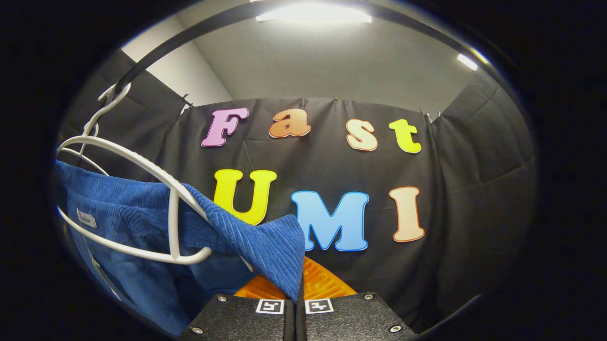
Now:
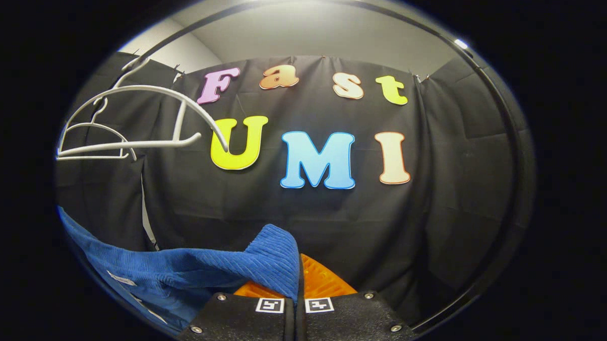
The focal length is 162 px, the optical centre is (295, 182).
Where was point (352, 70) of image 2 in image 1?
[365, 115]
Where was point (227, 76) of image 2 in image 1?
[235, 117]
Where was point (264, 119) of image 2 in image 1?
[273, 174]
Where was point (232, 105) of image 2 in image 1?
[238, 153]
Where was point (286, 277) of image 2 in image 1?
on the gripper
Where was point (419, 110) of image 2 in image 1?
[432, 156]
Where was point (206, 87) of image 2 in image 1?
[213, 128]
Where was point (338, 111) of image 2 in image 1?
[351, 165]
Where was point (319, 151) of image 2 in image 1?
[331, 213]
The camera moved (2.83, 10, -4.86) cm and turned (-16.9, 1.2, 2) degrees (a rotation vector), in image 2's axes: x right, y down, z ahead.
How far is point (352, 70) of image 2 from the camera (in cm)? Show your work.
Match in image 1: (365, 115)
Lens distortion: too large to triangulate
Depth ≈ 71.3 cm
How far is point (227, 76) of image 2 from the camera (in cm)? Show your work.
Match in image 1: (235, 117)
Lens distortion: too large to triangulate
Depth ≈ 73.4 cm
